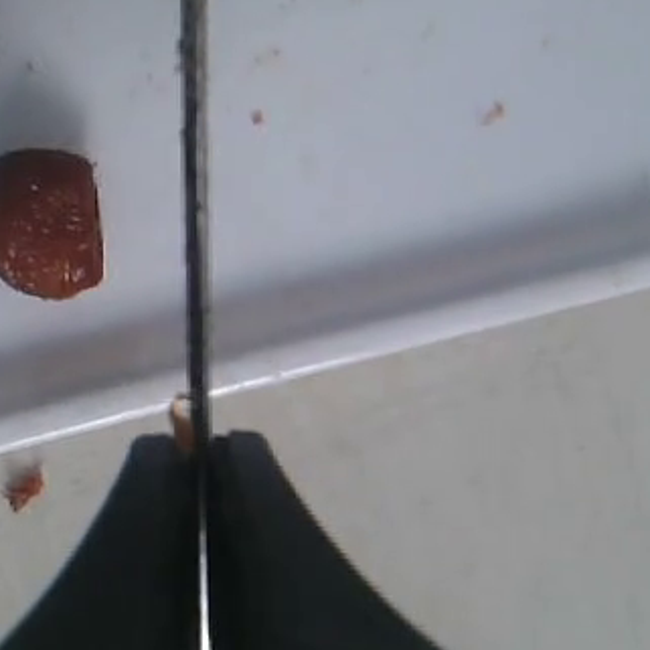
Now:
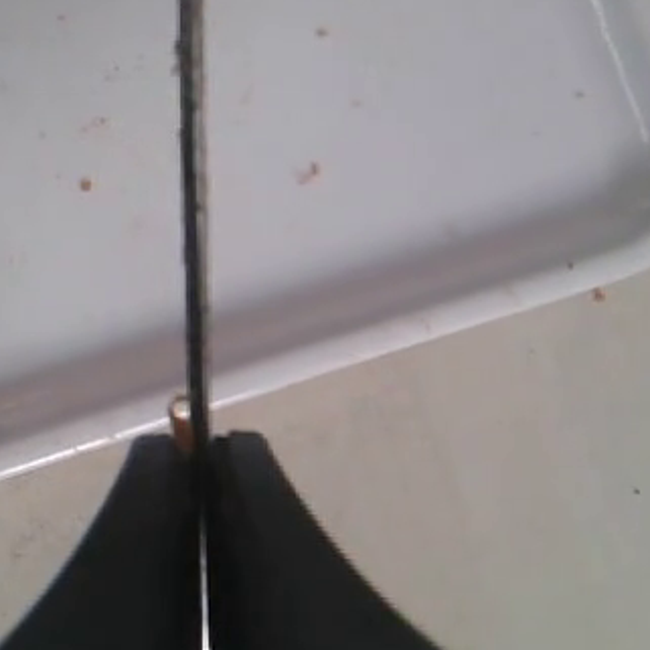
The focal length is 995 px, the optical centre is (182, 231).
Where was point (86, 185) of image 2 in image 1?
[257, 118]
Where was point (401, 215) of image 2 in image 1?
[591, 162]
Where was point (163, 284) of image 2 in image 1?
[332, 223]
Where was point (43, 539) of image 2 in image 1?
hidden
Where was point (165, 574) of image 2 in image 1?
on the gripper
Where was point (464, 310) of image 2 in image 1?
out of view
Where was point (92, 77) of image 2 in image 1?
[267, 7]
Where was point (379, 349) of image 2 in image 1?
[563, 301]
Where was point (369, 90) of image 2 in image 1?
[562, 27]
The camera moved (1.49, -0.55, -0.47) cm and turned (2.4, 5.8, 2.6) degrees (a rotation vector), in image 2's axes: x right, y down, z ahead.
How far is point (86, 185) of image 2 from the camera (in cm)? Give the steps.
Match in image 1: (257, 118)
Lens distortion: small
With the camera's turn undone = (257, 118) rotated by (-2.4, -5.8, -2.6) degrees = (152, 159)
Shift in x = 152 - 86 = 66 px
Pixels from centre = 152 - 182 = -30 px
Depth = (focal length * move right - pixels from centre * move ahead) / shift = (995 * 1.49 - (-30) * (-0.47)) / 66 = (1482.55 - 14.1) / 66 = 1468.45 / 66 = 22.2 cm
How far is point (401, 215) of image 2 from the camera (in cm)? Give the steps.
Match in image 1: (591, 162)
Lens distortion: small
With the camera's turn undone = (591, 162) rotated by (-2.4, -5.8, -2.6) degrees = (474, 190)
Shift in x = 474 - 401 = 73 px
Pixels from centre = 474 - 182 = 292 px
Depth = (focal length * move right - pixels from centre * move ahead) / shift = (995 * 1.49 - 292 * (-0.47)) / 73 = (1482.55 - (-137.24)) / 73 = 1619.79 / 73 = 22.2 cm
